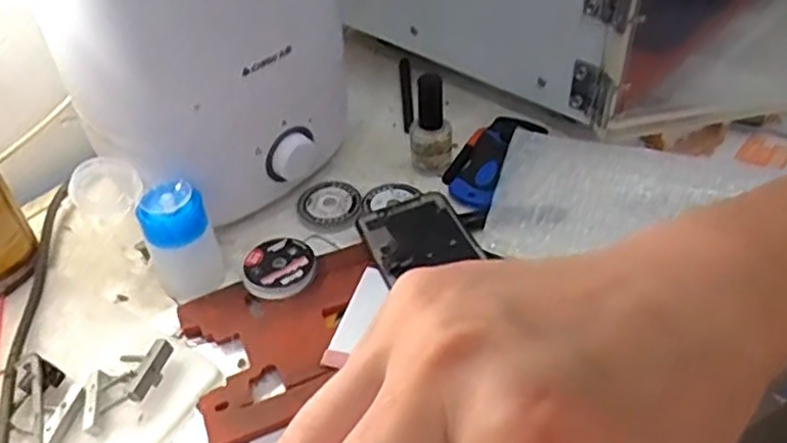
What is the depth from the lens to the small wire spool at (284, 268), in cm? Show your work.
Edge pixels: (242, 268), (316, 268)
Real size parallel to the image plane ≈ 4.9 cm
Apparent size = 316 - 242 = 74 px
Focal length ≈ 710 px
Depth = focal length * real size / apparent size = 710 * 4.9 / 74 = 47.0 cm
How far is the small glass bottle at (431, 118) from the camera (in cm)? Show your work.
Edge pixels: (430, 72), (430, 174)
Real size parallel to the image plane ≈ 7.6 cm
Apparent size = 174 - 72 = 102 px
Depth = focal length * real size / apparent size = 710 * 7.6 / 102 = 52.9 cm
